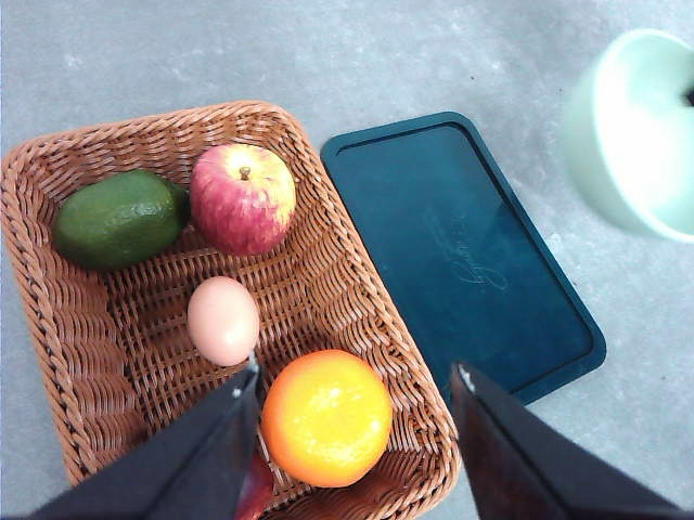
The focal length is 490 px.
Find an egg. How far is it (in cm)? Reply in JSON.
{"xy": [222, 309], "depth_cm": 30.8}
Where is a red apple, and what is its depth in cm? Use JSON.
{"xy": [242, 184], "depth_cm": 31.3}
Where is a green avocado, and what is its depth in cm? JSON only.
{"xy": [121, 219], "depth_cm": 30.3}
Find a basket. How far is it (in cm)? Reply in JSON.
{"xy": [124, 371], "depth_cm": 31.5}
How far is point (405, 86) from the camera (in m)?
0.502
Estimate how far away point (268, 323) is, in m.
0.352
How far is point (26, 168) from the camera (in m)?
0.306
